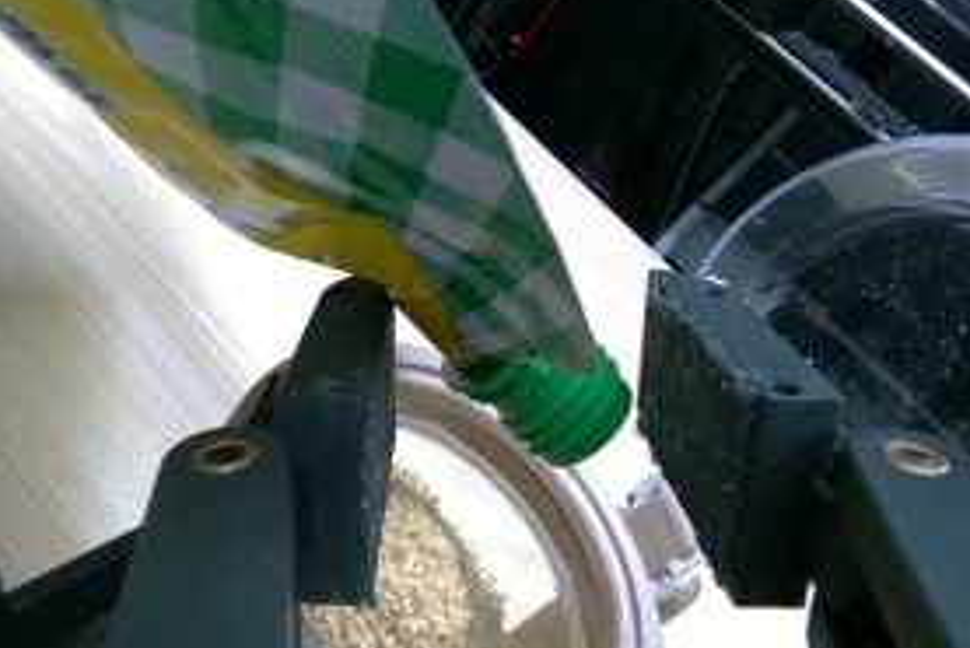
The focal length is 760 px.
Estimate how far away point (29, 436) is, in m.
0.191
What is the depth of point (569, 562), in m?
0.140
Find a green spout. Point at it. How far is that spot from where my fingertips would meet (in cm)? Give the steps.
Where the fingertips would meet: pixel (513, 327), depth ≈ 11.2 cm
Green spout: pixel (562, 401), depth ≈ 10.8 cm
Forward = object depth - fingertip depth = 10.8 - 11.2 = -0.4 cm
Right of the fingertips ≈ 0.6 cm
Down from the fingertips ≈ 1.0 cm
Distance = sqrt(forward^2 + right^2 + down^2) = sqrt((-0.4)^2 + 0.6^2 + 1.0^2) = 1.2 cm
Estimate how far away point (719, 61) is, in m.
1.885
